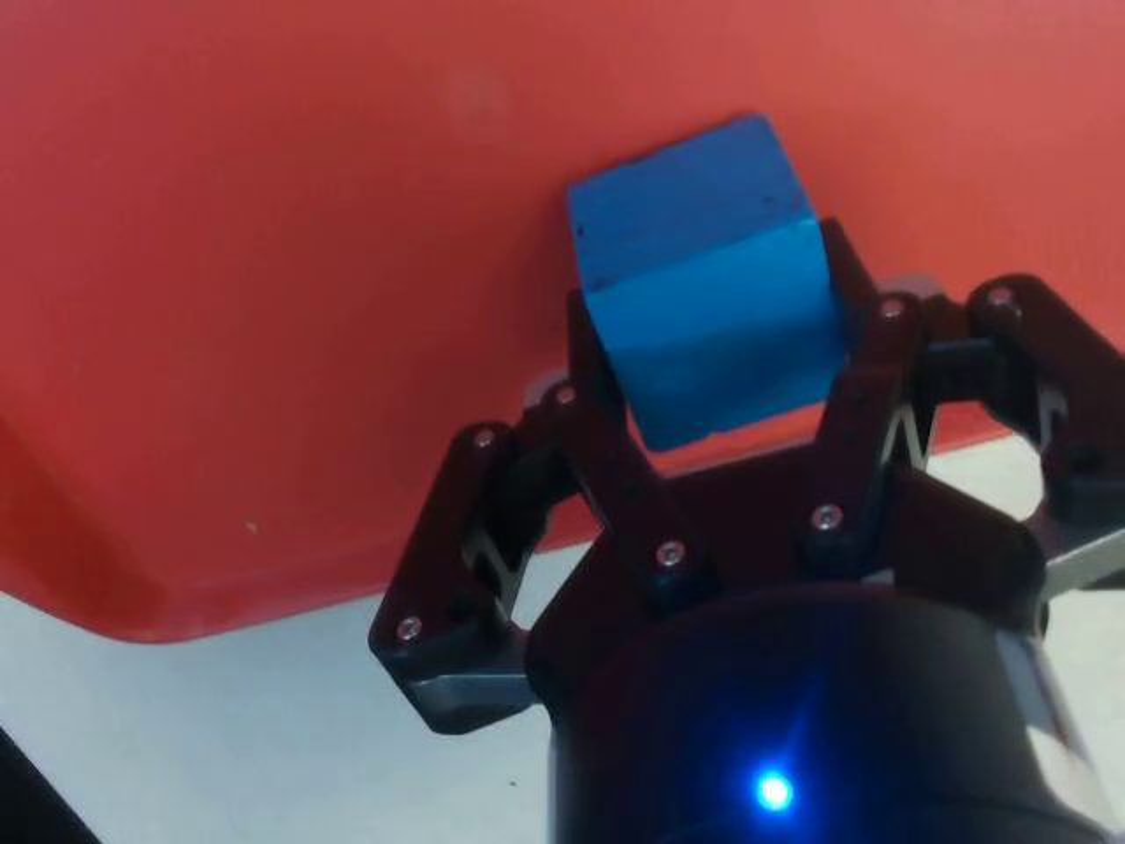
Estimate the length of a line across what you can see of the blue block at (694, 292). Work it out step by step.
Actual span ≈ 4.5 cm
Edge pixels: (597, 328), (823, 245)
Span in the image = √((823 - 597)² + (328 - 245)²) = 241 px
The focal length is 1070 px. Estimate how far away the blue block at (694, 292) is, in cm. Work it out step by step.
Distance = focal length · actual span / span in the image = 1070 · 4.5 / 241 = 20.0 cm
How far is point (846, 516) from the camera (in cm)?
13.5
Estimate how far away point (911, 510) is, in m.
0.142
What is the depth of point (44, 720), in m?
0.410
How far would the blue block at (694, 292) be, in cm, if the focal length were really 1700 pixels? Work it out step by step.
Distance = focal length · actual span / span in the image = 1700 · 4.5 / 241 = 31.7 cm
